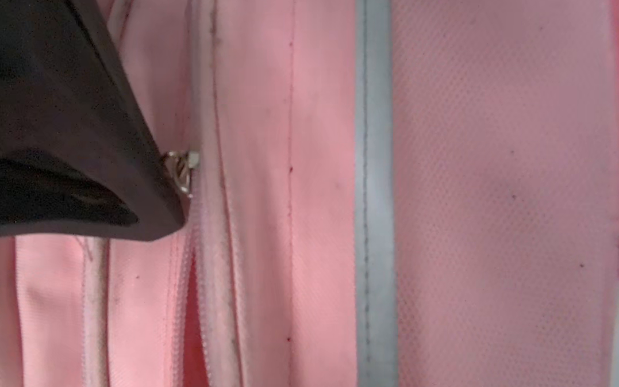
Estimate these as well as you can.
- How far into the scene is the bag seen at 489,201, counting from the camera?
- Estimated at 108 millimetres.
- Tell me how far it is between the surface at 549,120 and the bag seen at 489,201.
- That's roughly 29 millimetres.
- Could you estimate how far the surface at 148,334 is from the camera?
- Its depth is about 85 millimetres.
- Is the surface at 337,196 less than 130 millimetres away from where the picture was taken? Answer yes or no.
- Yes.
